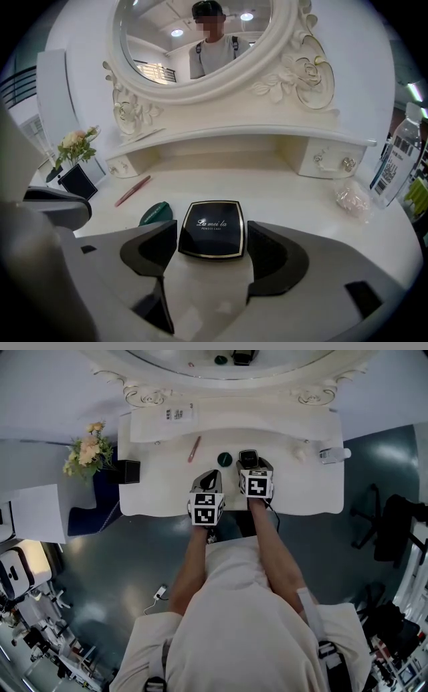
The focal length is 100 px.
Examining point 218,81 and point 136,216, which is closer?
point 136,216

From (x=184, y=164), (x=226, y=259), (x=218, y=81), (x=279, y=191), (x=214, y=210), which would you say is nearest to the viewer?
(x=226, y=259)

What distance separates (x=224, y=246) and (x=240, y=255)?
0.02m

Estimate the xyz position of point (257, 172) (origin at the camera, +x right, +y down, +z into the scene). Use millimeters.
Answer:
(85, 1, 181)

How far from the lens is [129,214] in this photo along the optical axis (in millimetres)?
146

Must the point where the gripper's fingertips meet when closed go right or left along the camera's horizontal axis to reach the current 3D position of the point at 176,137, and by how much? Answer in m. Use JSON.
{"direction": "left", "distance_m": 0.051}

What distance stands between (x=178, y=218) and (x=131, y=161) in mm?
223

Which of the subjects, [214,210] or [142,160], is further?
[142,160]

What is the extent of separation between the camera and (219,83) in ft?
0.55

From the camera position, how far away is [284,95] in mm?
160

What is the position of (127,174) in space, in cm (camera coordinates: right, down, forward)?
(-25.1, 0.8, 25.0)

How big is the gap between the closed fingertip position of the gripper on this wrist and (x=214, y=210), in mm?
13

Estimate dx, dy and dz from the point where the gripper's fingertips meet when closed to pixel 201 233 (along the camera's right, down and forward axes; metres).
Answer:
(-0.005, 0.009, -0.014)

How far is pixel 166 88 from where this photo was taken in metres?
0.19

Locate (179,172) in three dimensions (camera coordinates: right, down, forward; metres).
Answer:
(-0.079, 0.002, 0.230)

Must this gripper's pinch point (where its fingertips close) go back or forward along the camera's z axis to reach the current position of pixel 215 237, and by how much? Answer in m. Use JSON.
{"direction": "back", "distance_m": 0.019}

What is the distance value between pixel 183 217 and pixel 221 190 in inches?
2.80

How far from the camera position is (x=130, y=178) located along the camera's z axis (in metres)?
0.25

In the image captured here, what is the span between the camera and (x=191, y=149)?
29.1 cm

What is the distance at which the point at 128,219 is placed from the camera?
13.8 cm

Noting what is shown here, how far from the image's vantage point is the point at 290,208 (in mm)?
110

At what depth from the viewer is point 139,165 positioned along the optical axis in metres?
0.26

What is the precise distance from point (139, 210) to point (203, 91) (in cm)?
27.1

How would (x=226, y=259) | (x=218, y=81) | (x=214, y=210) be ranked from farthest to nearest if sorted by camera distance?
(x=218, y=81) > (x=214, y=210) > (x=226, y=259)

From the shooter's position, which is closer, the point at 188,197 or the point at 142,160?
the point at 188,197

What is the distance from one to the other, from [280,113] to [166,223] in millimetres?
278

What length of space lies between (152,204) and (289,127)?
0.24 m
